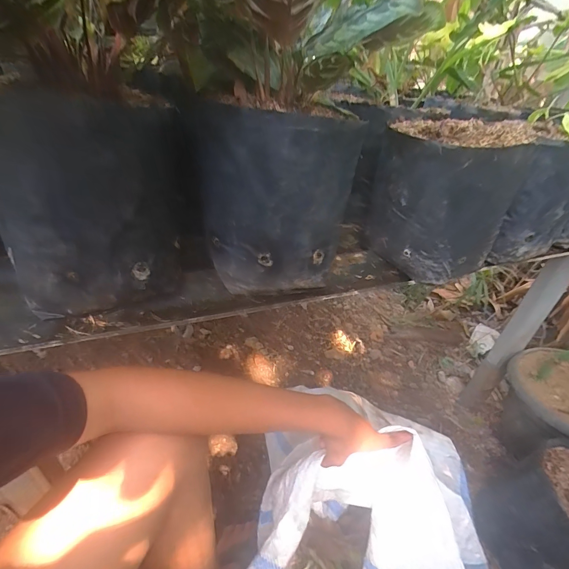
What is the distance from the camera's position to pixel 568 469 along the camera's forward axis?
2.022 ft

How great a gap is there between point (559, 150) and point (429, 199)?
0.178 metres

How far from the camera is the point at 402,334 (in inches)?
45.27

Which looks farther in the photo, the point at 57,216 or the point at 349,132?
the point at 349,132

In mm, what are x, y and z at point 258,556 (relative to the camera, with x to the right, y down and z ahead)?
(-34, 356, 424)

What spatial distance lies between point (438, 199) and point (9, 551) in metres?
0.493

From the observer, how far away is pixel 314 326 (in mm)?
1142

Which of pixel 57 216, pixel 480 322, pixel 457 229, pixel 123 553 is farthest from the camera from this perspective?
pixel 480 322

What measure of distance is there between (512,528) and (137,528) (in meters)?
0.688

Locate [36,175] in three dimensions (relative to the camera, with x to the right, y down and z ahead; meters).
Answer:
(-0.169, -0.074, 0.222)

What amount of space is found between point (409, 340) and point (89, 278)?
3.515ft

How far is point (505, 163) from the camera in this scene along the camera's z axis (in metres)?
0.324

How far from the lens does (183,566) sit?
1.184 ft

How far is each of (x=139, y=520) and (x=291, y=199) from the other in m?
0.306

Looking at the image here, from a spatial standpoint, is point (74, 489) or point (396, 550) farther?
point (396, 550)

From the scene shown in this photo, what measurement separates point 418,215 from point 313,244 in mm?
130

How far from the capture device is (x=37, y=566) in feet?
0.821

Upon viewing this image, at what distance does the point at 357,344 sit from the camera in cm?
107.9

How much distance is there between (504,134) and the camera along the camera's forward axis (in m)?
0.367

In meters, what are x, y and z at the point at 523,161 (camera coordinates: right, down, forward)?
(0.247, -0.127, 0.335)

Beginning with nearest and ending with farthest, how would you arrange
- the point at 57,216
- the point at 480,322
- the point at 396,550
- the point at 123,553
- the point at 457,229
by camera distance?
the point at 57,216 → the point at 123,553 → the point at 457,229 → the point at 396,550 → the point at 480,322

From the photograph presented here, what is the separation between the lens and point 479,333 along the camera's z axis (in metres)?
1.173

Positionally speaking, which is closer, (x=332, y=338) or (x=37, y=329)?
(x=37, y=329)
